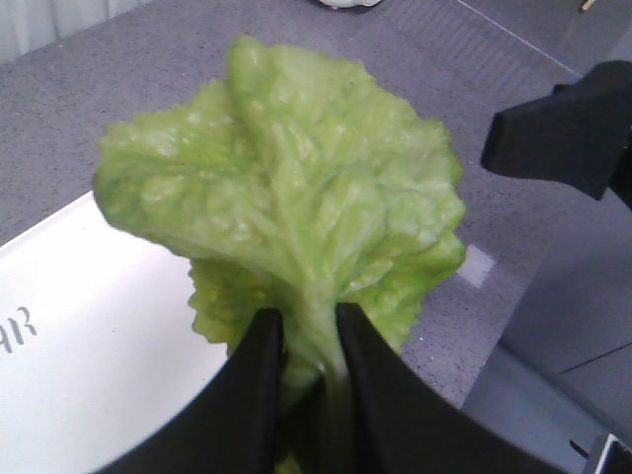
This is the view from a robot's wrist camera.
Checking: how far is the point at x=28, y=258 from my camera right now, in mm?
449

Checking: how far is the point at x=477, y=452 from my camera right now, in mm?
62

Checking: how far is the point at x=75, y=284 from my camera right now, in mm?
447

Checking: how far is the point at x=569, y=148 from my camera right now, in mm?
187

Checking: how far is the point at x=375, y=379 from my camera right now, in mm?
83

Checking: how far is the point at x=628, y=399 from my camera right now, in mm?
1241

